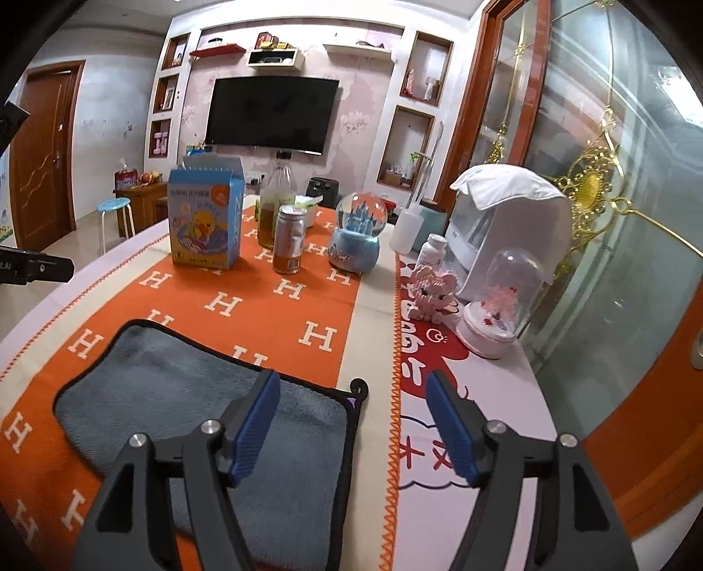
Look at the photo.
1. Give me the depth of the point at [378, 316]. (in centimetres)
Roughly 42.9 centimetres
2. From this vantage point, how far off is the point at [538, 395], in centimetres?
Roughly 34.6 centimetres
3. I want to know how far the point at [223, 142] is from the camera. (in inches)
Roughly 72.3 inches
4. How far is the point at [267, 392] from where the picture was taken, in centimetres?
Roughly 9.7 centimetres
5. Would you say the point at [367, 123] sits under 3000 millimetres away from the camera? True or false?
True
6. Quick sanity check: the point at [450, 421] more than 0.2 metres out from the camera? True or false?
False
